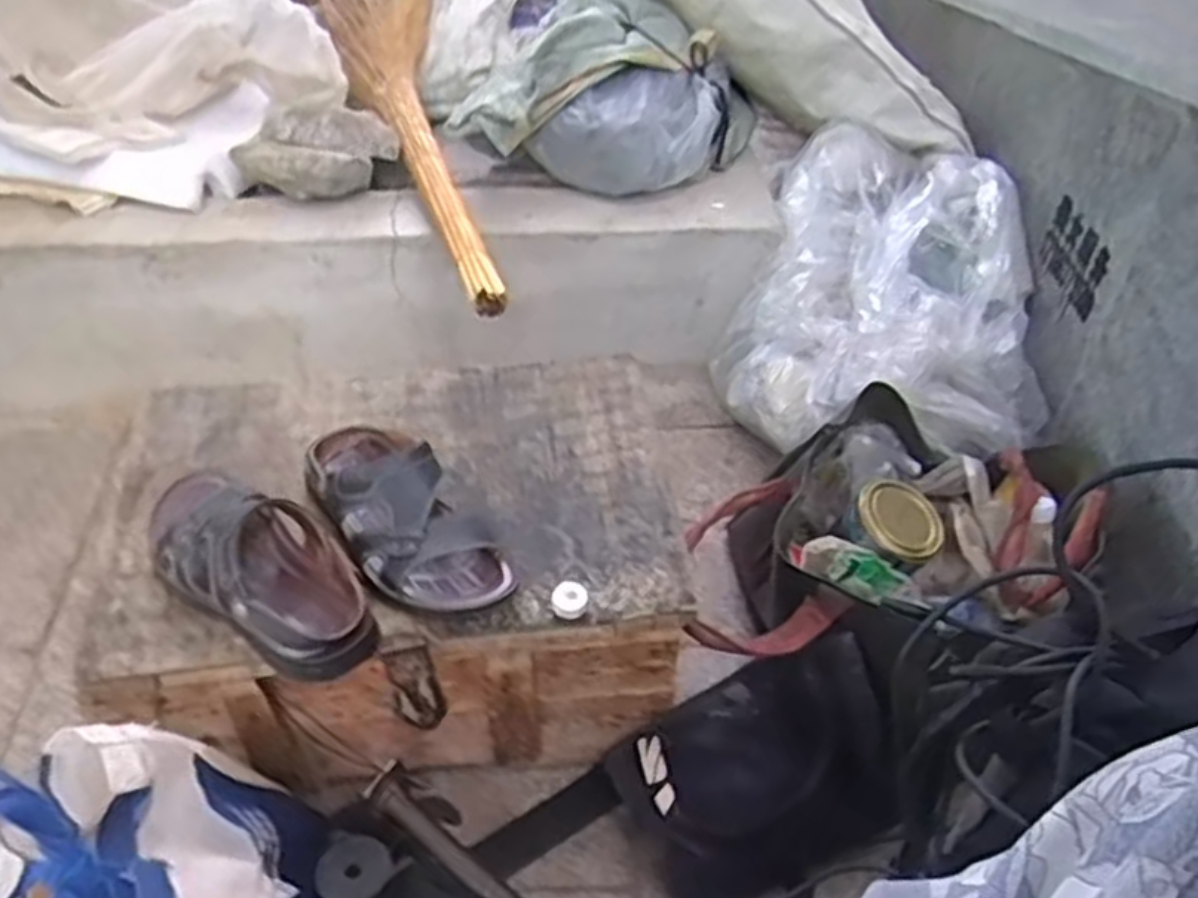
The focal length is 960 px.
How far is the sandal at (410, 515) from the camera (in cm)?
82.6
